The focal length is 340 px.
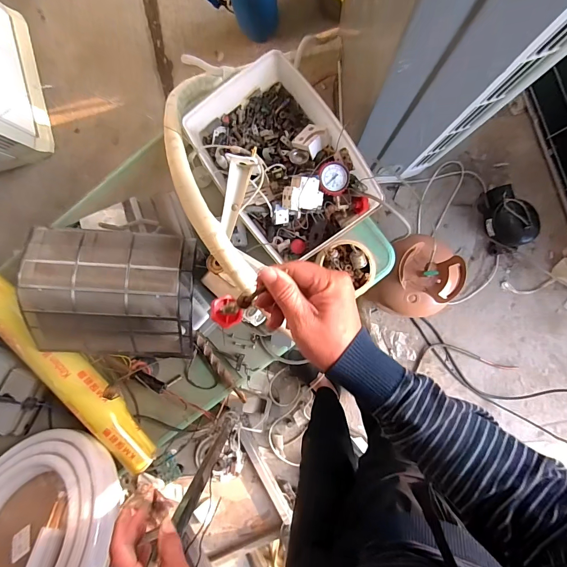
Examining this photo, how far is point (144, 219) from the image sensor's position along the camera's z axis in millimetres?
736

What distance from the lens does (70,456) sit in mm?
739

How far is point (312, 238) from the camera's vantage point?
0.727 meters

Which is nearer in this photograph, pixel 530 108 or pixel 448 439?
pixel 448 439

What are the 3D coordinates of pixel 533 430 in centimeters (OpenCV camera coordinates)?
(93.1, 54.6, 126.6)

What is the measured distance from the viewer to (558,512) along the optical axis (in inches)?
10.32

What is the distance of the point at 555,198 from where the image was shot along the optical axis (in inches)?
47.41

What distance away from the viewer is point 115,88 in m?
1.338

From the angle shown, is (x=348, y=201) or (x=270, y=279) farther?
(x=348, y=201)

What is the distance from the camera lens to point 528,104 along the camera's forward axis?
46.30 inches

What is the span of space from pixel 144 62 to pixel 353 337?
1481mm

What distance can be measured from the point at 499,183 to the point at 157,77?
1348mm

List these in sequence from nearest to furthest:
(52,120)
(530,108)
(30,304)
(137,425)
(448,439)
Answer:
(448,439) < (30,304) < (137,425) < (530,108) < (52,120)

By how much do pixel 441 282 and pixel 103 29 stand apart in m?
1.553

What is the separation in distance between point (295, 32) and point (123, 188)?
0.922 meters

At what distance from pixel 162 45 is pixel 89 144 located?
1.566ft

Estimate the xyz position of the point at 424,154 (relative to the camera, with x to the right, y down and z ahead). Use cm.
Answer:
(41.5, -37.9, 100.0)

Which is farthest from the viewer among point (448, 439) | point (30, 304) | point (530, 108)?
point (530, 108)

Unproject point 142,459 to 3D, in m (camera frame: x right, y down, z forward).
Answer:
(-0.323, 0.403, 0.779)

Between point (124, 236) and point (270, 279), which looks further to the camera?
point (124, 236)

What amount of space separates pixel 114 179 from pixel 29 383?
20.61 inches

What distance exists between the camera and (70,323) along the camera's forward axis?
2.331 feet

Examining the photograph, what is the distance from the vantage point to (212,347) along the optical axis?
2.668 feet
